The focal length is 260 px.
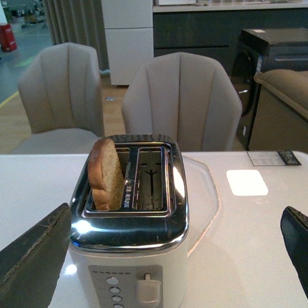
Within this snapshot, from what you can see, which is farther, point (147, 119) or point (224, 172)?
point (147, 119)

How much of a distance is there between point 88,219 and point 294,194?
1.712ft

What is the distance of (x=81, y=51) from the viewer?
1335 mm

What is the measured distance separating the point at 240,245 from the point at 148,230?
0.286m

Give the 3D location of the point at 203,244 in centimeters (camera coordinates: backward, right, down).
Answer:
(-49.5, 9.6, 17.7)

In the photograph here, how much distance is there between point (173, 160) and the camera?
0.400 metres

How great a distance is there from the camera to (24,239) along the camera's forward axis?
7.7 cm

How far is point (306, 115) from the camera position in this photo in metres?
1.243

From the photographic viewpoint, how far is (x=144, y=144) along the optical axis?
43.7 cm

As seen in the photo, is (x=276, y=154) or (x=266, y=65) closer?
(x=276, y=154)

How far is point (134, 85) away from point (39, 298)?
1.033 m

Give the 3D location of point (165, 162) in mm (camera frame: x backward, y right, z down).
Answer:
(-400, 18, 13)

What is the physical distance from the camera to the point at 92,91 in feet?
4.422

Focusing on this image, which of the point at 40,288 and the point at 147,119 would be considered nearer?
the point at 40,288

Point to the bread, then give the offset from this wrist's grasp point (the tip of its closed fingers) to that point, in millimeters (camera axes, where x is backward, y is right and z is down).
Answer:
[106, 175], offset (-238, -70, 5)

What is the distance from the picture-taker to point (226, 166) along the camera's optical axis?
70.7 cm

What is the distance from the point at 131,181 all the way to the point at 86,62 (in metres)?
1.145

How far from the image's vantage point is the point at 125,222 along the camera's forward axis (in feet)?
0.963
